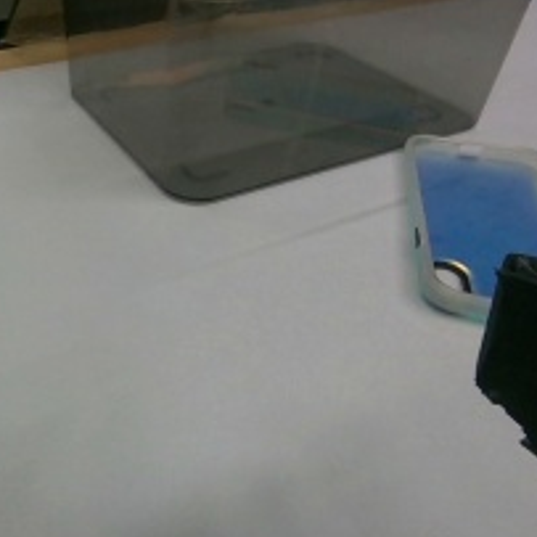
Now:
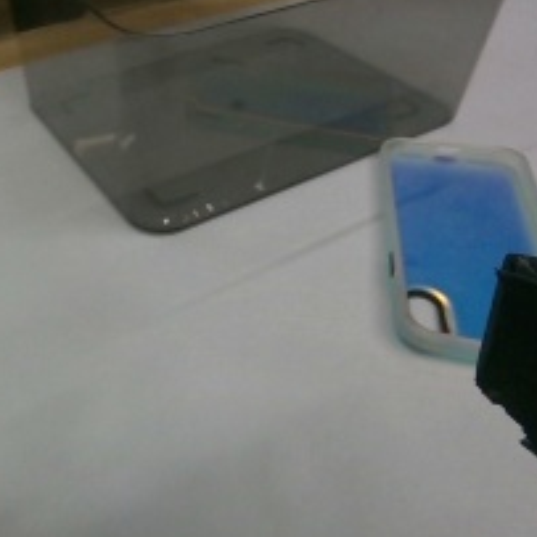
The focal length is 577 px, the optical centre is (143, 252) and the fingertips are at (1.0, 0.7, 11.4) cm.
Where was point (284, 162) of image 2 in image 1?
[313, 151]
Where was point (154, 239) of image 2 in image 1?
[189, 207]
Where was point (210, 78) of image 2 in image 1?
[244, 78]
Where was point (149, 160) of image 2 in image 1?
[185, 141]
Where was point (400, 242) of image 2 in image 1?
[425, 221]
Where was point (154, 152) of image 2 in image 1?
[190, 134]
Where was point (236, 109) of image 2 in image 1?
[270, 105]
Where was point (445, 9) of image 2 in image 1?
[465, 32]
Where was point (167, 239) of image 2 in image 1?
[202, 207]
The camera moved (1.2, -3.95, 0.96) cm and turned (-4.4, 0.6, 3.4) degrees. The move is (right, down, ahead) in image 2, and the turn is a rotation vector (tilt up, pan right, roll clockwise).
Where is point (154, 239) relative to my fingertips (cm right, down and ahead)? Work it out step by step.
Match in image 1: (189, 207)
Lens distortion: small
With the camera's turn undone = (189, 207) rotated by (4.4, -0.6, -3.4) degrees = (179, 160)
Disparity in y = 160 - 239 = -79 px
Pixels from centre = 160 - 252 = -92 px
Depth = (focal length * move down - pixels from centre * move ahead) / disparity = (577 * (-3.95) - (-92) * 0.96) / (-79) = (-2279.15 - (-88.32)) / (-79) = -2190.83 / (-79) = 27.7 cm
Right of the camera = (x - centre x) * depth / focal length = (154 - 143) * 27.7 / 577 = 0.5 cm
Down from the camera = (y - centre y) * depth / focal length = (239 - 252) * 27.7 / 577 = -0.6 cm
From the fingertips = (right, down, depth) - fingertips = (0.5, -0.6, 27.7) - (1.0, 0.7, 11.4) = (-0.5, -1.3, 16.3) cm
Would the fingertips close on that exact spot? no
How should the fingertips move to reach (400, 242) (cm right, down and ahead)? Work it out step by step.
Match in image 1: (425, 221)
Lens distortion: small
With the camera's turn undone = (425, 221) rotated by (4.4, -0.6, -3.4) degrees = (416, 160)
Disparity in y = 160 - 242 = -82 px
Pixels from centre = 160 - 252 = -92 px
Depth = (focal length * move down - pixels from centre * move ahead) / disparity = (577 * (-3.95) - (-92) * 0.96) / (-82) = (-2279.15 - (-88.32)) / (-82) = -2190.83 / (-82) = 26.7 cm
Right of the camera = (x - centre x) * depth / focal length = (400 - 143) * 26.7 / 577 = 11.9 cm
Down from the camera = (y - centre y) * depth / focal length = (242 - 252) * 26.7 / 577 = -0.5 cm
From the fingertips = (right, down, depth) - fingertips = (11.9, -0.5, 26.7) - (1.0, 0.7, 11.4) = (10.9, -1.2, 15.3) cm
Would the fingertips close on that exact spot? no
